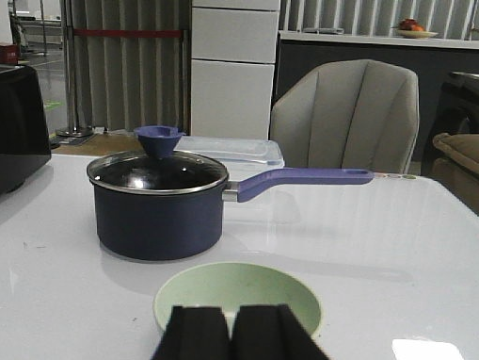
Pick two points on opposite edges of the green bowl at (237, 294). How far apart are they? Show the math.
Actual size ≈ 13.5 cm
Edges: (157, 294), (319, 301)
Size in the image = √((319 − 157)² + (301 − 294)²) = 162 px
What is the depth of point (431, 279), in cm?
53.9
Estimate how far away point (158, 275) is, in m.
0.515
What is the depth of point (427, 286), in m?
0.525
